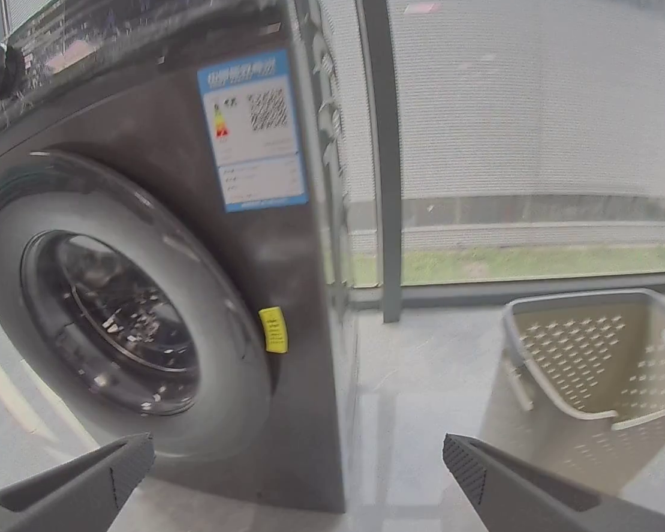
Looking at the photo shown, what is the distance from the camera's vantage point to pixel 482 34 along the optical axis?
0.71 meters

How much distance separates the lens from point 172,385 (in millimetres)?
428

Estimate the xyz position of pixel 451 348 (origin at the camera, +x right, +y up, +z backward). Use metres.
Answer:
(0.368, -0.247, -0.917)

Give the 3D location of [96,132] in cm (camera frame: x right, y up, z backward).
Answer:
(-19.9, 11.9, -21.0)

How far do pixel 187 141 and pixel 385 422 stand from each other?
2.366 ft

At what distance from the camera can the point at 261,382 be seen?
0.32 m

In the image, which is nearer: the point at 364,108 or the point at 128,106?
the point at 128,106

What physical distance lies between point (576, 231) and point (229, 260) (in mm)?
1243

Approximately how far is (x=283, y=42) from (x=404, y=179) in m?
0.81

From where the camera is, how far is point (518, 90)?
78.1cm

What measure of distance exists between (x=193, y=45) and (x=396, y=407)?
802 millimetres

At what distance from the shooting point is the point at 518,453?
1.318ft

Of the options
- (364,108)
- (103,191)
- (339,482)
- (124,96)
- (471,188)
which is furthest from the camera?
(471,188)

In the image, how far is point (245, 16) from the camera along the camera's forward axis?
167 mm

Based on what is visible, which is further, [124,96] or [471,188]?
[471,188]

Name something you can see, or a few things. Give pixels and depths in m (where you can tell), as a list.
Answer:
- basket [576,421]
- machine [309,409]: 0.340 m

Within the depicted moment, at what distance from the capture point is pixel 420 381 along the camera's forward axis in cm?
81.0

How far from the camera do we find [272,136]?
0.21 meters
